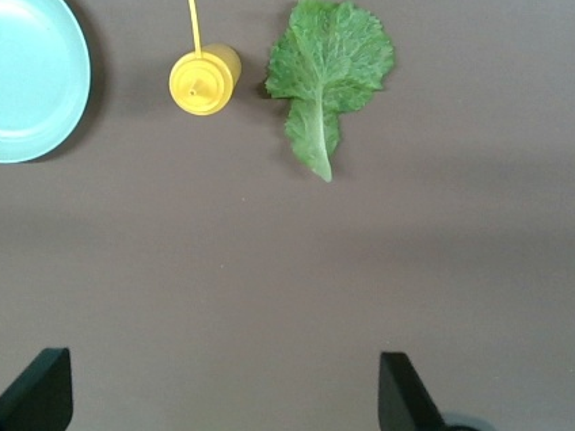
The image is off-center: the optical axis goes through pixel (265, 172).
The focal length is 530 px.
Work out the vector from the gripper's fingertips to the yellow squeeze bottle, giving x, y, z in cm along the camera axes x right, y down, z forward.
-3.4, -12.8, 21.7
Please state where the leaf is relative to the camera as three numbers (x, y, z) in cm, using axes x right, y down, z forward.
6.5, -10.9, 50.2
